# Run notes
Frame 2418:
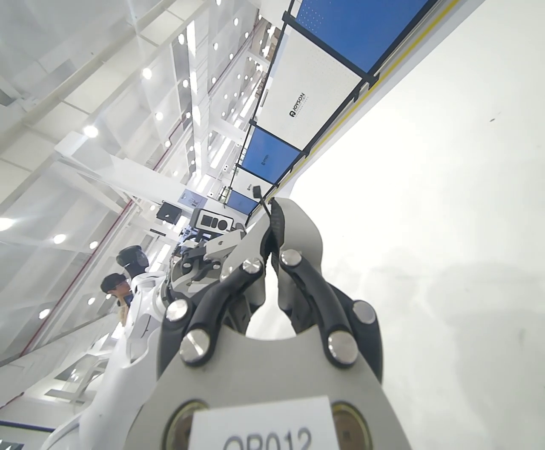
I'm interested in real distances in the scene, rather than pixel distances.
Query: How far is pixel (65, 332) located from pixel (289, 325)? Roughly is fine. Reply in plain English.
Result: Straight line: 370 in.
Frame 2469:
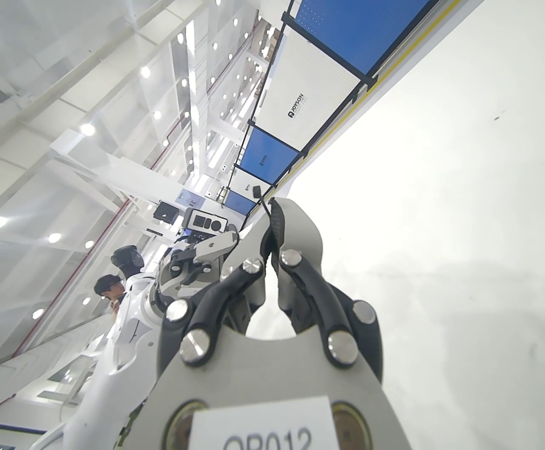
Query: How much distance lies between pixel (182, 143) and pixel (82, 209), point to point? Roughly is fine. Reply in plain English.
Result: approx 145 in
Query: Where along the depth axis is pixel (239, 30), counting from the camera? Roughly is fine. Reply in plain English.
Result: Roughly 279 in from the viewpoint.
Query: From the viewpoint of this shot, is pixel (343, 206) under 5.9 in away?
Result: No.
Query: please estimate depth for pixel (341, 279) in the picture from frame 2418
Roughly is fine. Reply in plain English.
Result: 11 in, roughly.
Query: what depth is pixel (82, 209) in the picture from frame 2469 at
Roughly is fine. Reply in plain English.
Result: Looks like 221 in.
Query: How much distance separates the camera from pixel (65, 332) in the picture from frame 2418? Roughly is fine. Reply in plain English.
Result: Around 234 in.
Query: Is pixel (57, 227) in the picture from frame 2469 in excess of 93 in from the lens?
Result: Yes.
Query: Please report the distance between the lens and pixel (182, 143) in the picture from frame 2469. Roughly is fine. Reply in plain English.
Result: It's 275 in away.
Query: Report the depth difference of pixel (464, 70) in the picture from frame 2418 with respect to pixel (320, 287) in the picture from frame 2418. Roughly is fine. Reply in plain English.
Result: The gap is 6 in.
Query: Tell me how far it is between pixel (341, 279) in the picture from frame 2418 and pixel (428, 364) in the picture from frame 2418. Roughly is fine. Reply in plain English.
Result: That's roughly 5 in.
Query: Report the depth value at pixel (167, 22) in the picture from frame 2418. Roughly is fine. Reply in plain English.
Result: Roughly 210 in from the viewpoint.
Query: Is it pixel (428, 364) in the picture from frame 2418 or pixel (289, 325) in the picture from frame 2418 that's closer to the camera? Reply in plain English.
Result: Pixel (428, 364) in the picture from frame 2418, I think.
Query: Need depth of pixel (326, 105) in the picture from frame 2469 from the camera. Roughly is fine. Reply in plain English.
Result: That's 95 in.
